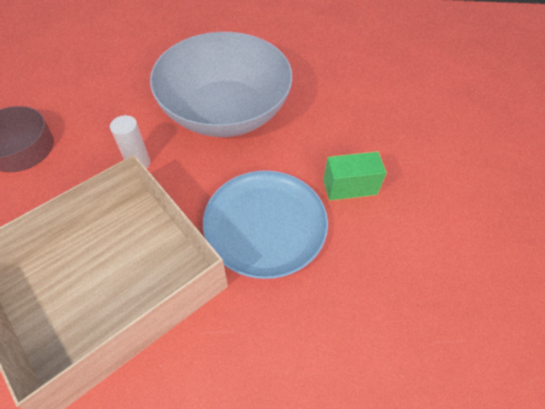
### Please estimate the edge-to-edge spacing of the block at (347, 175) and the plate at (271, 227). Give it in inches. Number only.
0.5

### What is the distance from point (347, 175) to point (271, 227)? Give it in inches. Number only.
3.9

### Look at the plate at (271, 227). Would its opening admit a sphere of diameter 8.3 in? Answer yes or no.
no

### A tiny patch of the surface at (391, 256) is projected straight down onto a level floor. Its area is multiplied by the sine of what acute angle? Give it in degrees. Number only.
90

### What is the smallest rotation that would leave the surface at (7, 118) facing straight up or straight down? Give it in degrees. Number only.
87

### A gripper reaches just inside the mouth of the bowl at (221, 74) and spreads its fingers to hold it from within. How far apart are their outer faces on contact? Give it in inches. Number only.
6.5

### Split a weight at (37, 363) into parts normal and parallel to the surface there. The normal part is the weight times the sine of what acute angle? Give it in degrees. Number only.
90

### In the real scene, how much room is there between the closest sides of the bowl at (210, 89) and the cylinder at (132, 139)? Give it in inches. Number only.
1.4

